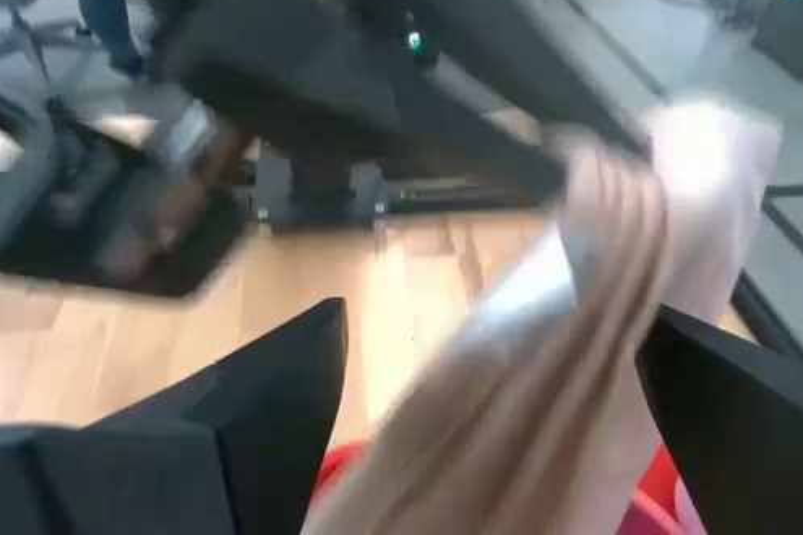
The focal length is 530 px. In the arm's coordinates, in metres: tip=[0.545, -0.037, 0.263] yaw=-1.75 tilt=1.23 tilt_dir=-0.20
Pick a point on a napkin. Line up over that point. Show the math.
Napkin: pixel (604, 291)
Where the gripper would land: below the picture
Error right in the picture ≈ 0.018 m
Error up in the picture ≈ -0.004 m
Picture right, in the arm's axes = (cos(yaw), sin(yaw)) = (cos(-1.75), sin(-1.75)) = (-0.178, -0.984)
Picture up, in the arm's axes = (-sin(yaw), cos(yaw)) = (0.984, -0.178)
Move = error right · picture right + error up · picture up = 0.018 · (-0.178, -0.984) + (-0.004) · (0.984, -0.178) = (-0.007, -0.017) m
Goal = tip + move = (0.545, -0.037) + (-0.007, -0.017) = (0.538, -0.054) m
Distance to move = √((-0.007)² + (-0.017)²) = 0.018 m
Lined up before moving (within 0.02 m)? 0.018 < 0.02, so yes
